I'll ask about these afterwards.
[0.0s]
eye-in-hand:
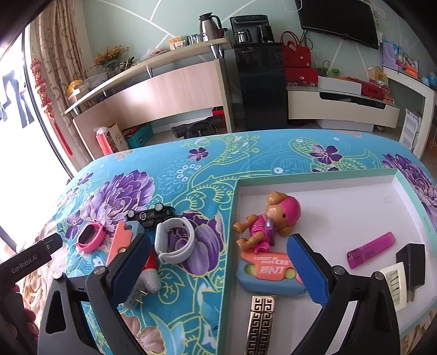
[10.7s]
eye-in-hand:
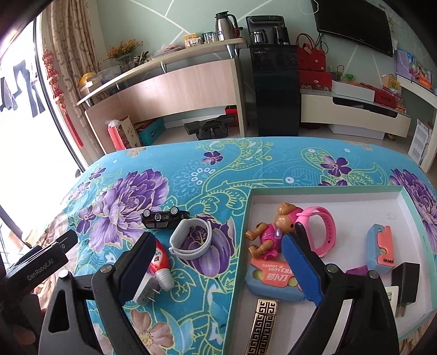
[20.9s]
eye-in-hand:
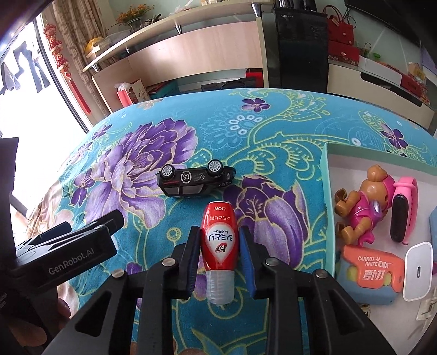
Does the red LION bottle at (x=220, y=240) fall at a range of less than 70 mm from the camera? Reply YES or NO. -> NO
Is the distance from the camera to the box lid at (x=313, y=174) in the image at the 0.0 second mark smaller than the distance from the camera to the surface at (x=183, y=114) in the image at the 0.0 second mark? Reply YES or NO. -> YES
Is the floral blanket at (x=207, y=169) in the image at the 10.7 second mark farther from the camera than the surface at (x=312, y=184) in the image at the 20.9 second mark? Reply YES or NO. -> YES
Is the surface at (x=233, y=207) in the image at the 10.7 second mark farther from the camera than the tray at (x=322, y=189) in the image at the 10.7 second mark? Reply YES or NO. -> YES
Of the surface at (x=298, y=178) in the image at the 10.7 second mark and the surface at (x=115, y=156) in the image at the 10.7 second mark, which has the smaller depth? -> The surface at (x=298, y=178) in the image at the 10.7 second mark
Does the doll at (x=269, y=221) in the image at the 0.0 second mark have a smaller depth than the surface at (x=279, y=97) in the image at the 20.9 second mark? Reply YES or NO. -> YES
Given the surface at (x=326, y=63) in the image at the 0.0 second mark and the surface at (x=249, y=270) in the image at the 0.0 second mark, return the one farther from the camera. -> The surface at (x=326, y=63) in the image at the 0.0 second mark
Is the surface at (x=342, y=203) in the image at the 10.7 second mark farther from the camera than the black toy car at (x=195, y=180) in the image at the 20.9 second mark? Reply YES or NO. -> YES
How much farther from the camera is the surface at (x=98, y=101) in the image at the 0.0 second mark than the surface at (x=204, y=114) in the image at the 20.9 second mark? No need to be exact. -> 977 mm
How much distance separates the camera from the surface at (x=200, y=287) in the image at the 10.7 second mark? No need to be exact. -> 168 mm
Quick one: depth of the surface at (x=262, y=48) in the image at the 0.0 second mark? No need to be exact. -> 758 mm
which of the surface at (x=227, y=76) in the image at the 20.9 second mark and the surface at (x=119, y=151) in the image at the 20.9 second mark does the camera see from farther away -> The surface at (x=227, y=76) in the image at the 20.9 second mark
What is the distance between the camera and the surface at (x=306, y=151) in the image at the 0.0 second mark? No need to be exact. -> 270 mm
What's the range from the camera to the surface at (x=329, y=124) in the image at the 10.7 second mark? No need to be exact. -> 1164 mm
